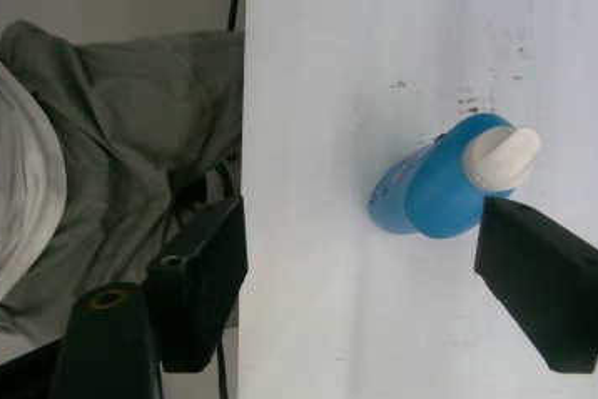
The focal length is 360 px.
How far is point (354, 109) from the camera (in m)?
0.37
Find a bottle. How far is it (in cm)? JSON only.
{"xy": [475, 162], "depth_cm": 18.4}
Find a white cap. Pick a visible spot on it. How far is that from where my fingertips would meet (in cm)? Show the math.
Where the fingertips would meet: pixel (357, 221), depth ≈ 11.2 cm
White cap: pixel (501, 151), depth ≈ 17.4 cm
Ahead = object depth - fingertip depth = 17.4 - 11.2 = 6.2 cm
Right of the fingertips ≈ 7.5 cm
Down from the fingertips ≈ -3.0 cm
Total distance = √(ahead² + right² + down²) = √(6.2² + 7.5² + (-3.0)²) = 10.2 cm
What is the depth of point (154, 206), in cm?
47.3
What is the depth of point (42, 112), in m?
0.42
